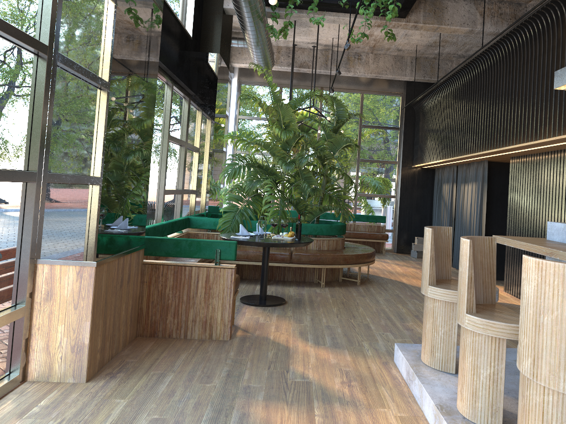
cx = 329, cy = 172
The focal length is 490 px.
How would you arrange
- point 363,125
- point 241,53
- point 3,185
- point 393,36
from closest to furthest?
point 3,185, point 393,36, point 241,53, point 363,125

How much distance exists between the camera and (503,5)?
25.0 ft

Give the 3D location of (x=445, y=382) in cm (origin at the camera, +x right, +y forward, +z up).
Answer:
(75, 318, -136)

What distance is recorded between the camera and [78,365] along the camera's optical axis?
3.16 m

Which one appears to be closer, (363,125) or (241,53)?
(241,53)

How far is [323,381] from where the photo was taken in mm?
3436

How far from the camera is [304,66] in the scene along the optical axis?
10.8 metres

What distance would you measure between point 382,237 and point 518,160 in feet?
14.5

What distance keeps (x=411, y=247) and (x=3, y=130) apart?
961 centimetres

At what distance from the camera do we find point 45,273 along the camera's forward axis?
125 inches

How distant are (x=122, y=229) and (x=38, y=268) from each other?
2.04 ft

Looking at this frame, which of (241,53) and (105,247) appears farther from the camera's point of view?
(241,53)

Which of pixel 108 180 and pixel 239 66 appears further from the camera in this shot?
pixel 239 66

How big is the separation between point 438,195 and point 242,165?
523 centimetres

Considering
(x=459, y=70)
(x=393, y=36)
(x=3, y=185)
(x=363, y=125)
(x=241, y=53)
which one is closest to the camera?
(x=3, y=185)

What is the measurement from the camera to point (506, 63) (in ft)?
21.7

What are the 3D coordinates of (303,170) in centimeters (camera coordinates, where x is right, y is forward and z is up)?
(-41, 761, 4)

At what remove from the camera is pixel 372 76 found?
11.0 m

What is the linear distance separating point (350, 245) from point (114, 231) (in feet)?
16.2

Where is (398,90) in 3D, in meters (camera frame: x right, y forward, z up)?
(1.64, 11.67, 1.95)

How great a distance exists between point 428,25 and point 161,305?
18.3ft

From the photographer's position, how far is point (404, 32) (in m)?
9.35

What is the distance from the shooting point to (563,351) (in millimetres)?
1839
